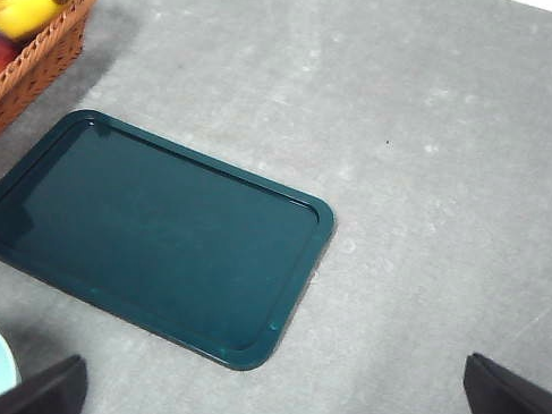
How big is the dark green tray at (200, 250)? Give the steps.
True span ≈ 26.9 cm
Opposite edges: (15, 165), (298, 294)
Apparent span = sqrt((298 - 15)^2 + (294 - 165)^2) = 311 px
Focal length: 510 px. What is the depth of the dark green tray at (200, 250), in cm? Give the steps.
Distance from the camera = focal length * true span / apparent span = 510 * 26.9 / 311 = 44.1 cm
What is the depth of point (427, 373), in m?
0.367
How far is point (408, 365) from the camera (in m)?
0.369
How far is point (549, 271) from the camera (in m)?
0.417
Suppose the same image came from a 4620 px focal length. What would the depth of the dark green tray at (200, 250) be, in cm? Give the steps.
Distance from the camera = focal length * true span / apparent span = 4620 * 26.9 / 311 = 399.6 cm
